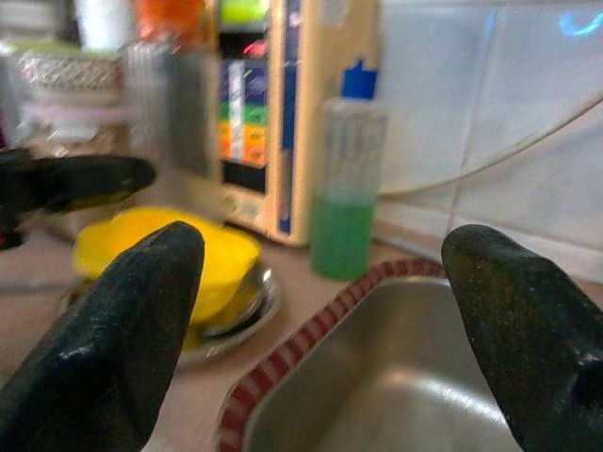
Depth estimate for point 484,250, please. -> approximately 83 mm
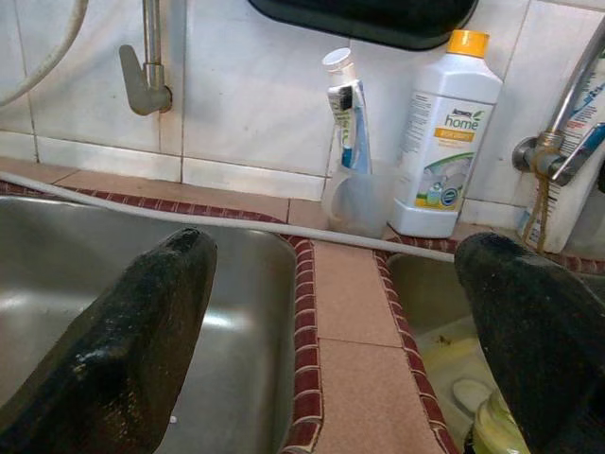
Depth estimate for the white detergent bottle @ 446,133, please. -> approximately 410 mm
